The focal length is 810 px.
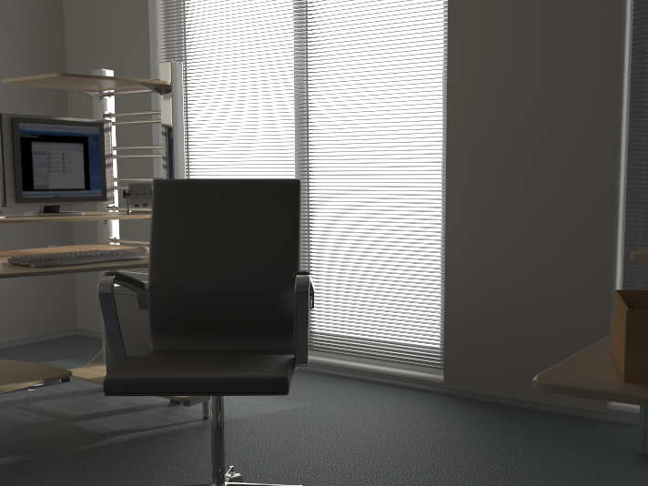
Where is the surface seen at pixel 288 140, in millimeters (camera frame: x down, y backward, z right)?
(-578, -4605, -202)

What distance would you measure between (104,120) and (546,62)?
1.96 meters

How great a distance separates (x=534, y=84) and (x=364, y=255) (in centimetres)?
124

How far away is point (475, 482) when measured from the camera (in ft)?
9.00

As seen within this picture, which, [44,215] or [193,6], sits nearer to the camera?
[44,215]

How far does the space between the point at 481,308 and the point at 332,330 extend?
93 cm

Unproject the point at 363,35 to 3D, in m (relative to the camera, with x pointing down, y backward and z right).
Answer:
(-1.05, -4.15, 0.20)

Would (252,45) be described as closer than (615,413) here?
No

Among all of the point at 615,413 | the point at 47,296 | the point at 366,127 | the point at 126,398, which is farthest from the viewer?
the point at 47,296

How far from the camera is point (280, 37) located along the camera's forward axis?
14.5 ft

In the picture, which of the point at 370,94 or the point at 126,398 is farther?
the point at 370,94

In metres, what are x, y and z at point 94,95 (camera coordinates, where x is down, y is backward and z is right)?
(-0.70, -3.89, -1.08)

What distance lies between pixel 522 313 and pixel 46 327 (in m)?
3.23

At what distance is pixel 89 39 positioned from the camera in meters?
5.25

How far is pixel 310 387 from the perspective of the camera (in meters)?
4.05

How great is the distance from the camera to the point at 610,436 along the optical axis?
10.6 feet

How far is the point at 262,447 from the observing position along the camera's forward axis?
10.3 feet

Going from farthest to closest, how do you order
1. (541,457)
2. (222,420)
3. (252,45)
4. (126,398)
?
(252,45), (126,398), (541,457), (222,420)

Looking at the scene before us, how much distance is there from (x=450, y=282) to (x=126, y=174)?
2.34 metres

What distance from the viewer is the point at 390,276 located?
4.12 meters

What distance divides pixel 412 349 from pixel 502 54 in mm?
1496

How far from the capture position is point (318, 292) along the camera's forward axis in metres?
4.40

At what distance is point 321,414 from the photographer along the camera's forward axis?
11.7ft
